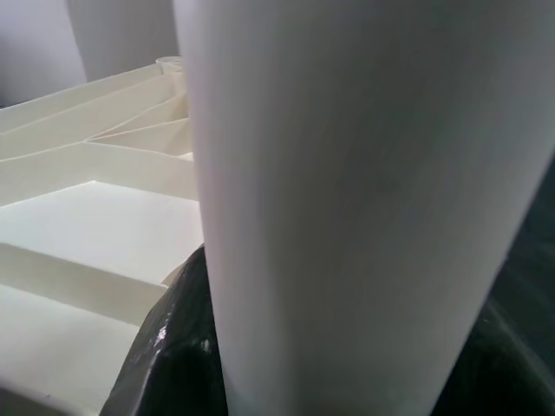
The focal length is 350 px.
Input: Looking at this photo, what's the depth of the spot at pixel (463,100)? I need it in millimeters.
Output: Depth: 43 mm.
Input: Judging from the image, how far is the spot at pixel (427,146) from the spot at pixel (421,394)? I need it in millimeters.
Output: I'd say 40 mm.
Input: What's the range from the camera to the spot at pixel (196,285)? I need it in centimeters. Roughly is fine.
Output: Close to 6 cm.
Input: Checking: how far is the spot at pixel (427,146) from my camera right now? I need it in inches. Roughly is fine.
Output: 2 in.
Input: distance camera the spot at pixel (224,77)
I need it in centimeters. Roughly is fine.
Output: Roughly 5 cm from the viewpoint.
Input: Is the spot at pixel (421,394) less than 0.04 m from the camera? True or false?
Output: false
